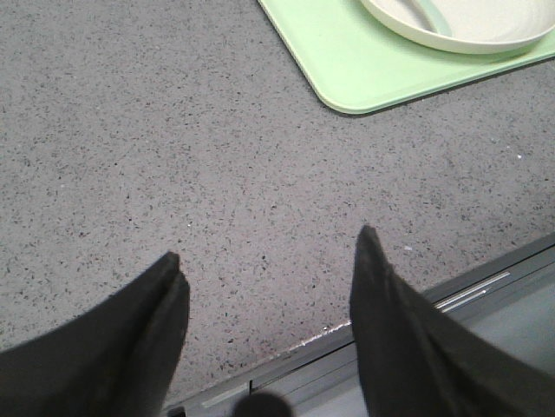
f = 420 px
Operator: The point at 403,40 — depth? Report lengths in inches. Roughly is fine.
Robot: 17 in.
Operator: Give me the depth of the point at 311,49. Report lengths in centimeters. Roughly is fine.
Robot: 42 cm.
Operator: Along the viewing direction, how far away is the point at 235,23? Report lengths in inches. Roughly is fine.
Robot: 17 in.
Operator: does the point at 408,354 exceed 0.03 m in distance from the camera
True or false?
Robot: True.
